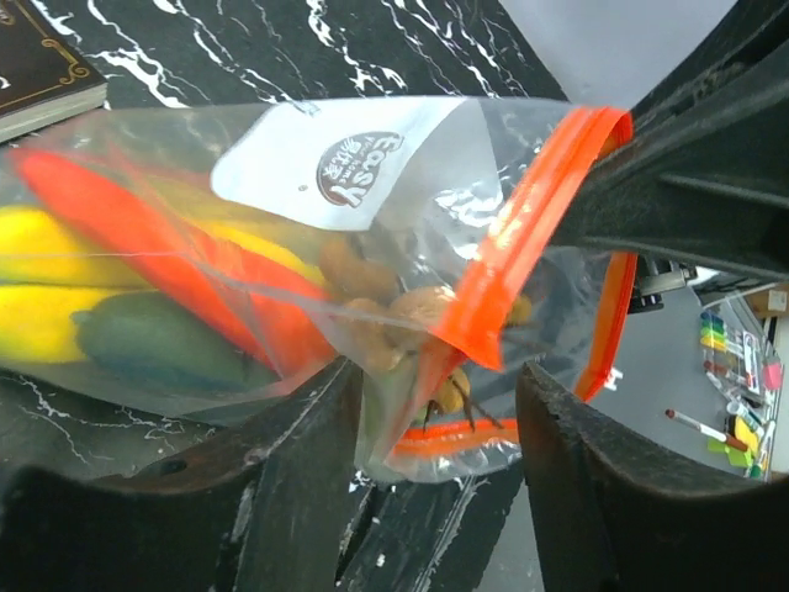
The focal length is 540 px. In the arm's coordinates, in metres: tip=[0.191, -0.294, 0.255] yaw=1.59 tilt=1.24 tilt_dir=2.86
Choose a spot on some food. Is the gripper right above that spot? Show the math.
Food: at (8, 326)
Spot straight below the gripper: (187, 407)
Error right in the image ≈ -0.096 m
Error up in the image ≈ 0.026 m
Image right, in the arm's axes = (cos(yaw), sin(yaw)) = (cos(1.59), sin(1.59)) = (-0.019, 1.000)
Image up, in the arm's axes = (-sin(yaw), cos(yaw)) = (-1.000, -0.019)
Move = error right * image right + error up * image up = -0.096 * (-0.019, 1.000) + 0.026 * (-1.000, -0.019) = (-0.024, -0.096) m
Goal = tip + move = (0.191, -0.294) + (-0.024, -0.096) = (0.167, -0.390) m
Length of the move = sqrt((-0.024)^2 + (-0.096)^2) = 0.099 m
Lined up (within 0.02 m)? 0.099 >= 0.02, so no
